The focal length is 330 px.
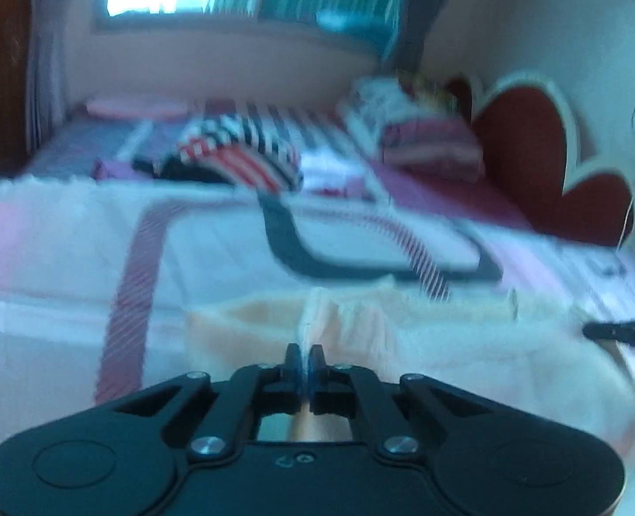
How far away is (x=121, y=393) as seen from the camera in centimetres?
13.2

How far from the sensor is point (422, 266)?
0.931 ft

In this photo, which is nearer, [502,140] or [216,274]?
[216,274]

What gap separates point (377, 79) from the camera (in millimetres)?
1449

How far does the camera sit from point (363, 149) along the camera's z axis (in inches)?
51.56

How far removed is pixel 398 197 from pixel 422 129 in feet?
1.228

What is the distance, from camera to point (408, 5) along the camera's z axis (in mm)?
1315

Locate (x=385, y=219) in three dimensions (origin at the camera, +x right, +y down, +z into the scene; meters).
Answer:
(0.069, -0.039, 0.329)

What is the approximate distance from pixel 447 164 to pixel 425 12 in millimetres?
988

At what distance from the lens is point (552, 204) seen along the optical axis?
1080mm

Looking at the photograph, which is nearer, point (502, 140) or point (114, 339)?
point (114, 339)

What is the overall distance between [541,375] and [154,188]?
0.372 m

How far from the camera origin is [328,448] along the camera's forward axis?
5.9 centimetres

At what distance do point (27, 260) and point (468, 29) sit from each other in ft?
7.319

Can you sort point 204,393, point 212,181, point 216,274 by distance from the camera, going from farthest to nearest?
point 212,181 > point 216,274 > point 204,393

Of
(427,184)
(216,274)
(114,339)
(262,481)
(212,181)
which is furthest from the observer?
(427,184)

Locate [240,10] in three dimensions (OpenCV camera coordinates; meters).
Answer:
(-0.383, -1.292, 1.314)

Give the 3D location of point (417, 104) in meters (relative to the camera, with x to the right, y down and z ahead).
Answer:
(0.424, -0.650, 1.236)

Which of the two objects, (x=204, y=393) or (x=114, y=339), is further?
(x=114, y=339)

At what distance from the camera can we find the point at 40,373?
11.9cm

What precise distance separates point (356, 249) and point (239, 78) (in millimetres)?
1557

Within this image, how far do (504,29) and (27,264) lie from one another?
6.849 feet

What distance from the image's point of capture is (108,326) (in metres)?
0.159
